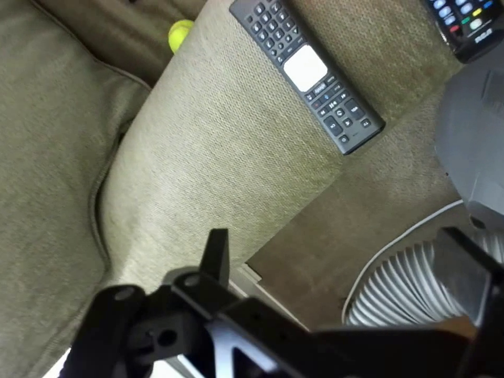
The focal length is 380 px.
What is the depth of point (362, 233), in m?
1.169
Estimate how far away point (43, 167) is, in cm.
52.5
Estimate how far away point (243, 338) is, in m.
0.085
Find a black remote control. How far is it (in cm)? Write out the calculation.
Position in the image: (353, 124)
Edges: (288, 81), (325, 52)
Apparent size = √((325 − 288)² + (81 − 52)²) = 47 px
Physical size ≈ 4.5 cm
Depth = focal length × physical size ÷ apparent size = 380 × 4.5 ÷ 47 = 36.4 cm
